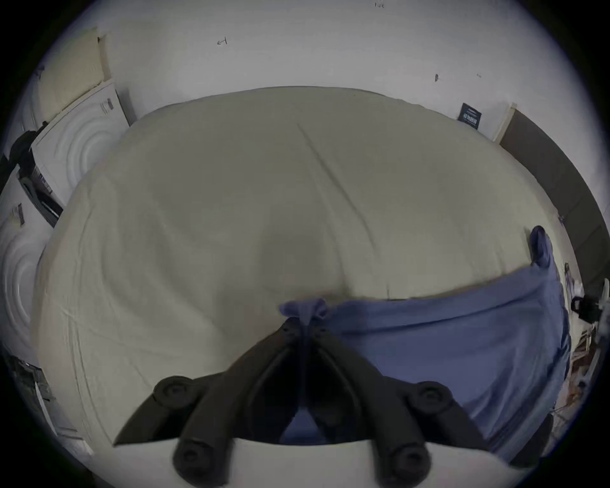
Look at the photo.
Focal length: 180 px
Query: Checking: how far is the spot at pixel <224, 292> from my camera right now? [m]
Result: In camera coordinates, the spot at pixel <224, 292> has a depth of 0.122 metres.
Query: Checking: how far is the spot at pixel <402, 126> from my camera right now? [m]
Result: In camera coordinates, the spot at pixel <402, 126> has a depth of 0.314 metres.
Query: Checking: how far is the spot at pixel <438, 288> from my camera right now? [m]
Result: In camera coordinates, the spot at pixel <438, 288> has a depth of 0.127 metres.
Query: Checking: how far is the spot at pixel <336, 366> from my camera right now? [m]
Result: In camera coordinates, the spot at pixel <336, 366> has a depth of 0.063 metres.
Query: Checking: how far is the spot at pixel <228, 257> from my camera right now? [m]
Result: In camera coordinates, the spot at pixel <228, 257> has a depth of 0.136 metres.
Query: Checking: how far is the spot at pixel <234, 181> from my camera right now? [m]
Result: In camera coordinates, the spot at pixel <234, 181> has a depth of 0.183 metres.
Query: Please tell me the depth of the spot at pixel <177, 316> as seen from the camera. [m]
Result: From the look of it, the spot at pixel <177, 316> is 0.110 metres from the camera.
